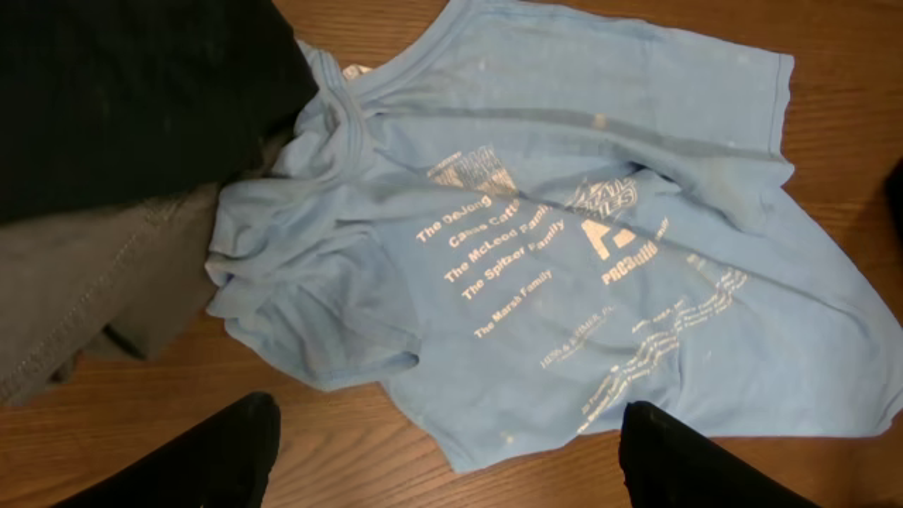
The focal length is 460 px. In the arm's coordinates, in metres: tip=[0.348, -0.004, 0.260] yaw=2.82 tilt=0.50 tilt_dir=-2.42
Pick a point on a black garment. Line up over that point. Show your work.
Black garment: at (148, 83)
Going straight down, the gripper lands at: (358, 288)
Offset right in the picture: about -0.099 m
Offset up in the picture: about 0.103 m
Picture right, in the arm's axes = (cos(yaw), sin(yaw)) = (cos(2.82), sin(2.82)) = (-0.949, 0.316)
Picture up, in the arm's axes = (-sin(yaw), cos(yaw)) = (-0.316, -0.949)
Move = offset right * picture right + offset up * picture up = -0.099 * (-0.949, 0.316) + 0.103 * (-0.316, -0.949) = (0.061, -0.129) m
Target = tip + move = (0.348, -0.004) + (0.061, -0.129) = (0.409, -0.133) m
Length of the move = sqrt(0.061^2 + (-0.129)^2) = 0.143 m
Lined up before the move (within 0.02 m)? 0.143 >= 0.02, so no
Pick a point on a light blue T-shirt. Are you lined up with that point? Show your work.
Light blue T-shirt: at (522, 246)
Going straight down, the gripper lands at: (358, 288)
Offset right in the picture: about 0.136 m
Offset up in the picture: about 0.034 m
Picture right, in the arm's axes = (cos(yaw), sin(yaw)) = (cos(2.82), sin(2.82)) = (-0.949, 0.316)
Picture up, in the arm's axes = (-sin(yaw), cos(yaw)) = (-0.316, -0.949)
Move = offset right * picture right + offset up * picture up = 0.136 * (-0.949, 0.316) + 0.034 * (-0.316, -0.949) = (-0.140, 0.011) m
Target = tip + move = (0.348, -0.004) + (-0.140, 0.011) = (0.208, 0.007) m
Length of the move = sqrt((-0.140)^2 + 0.011^2) = 0.140 m
Lined up (within 0.02 m)? 0.140 >= 0.02, so no
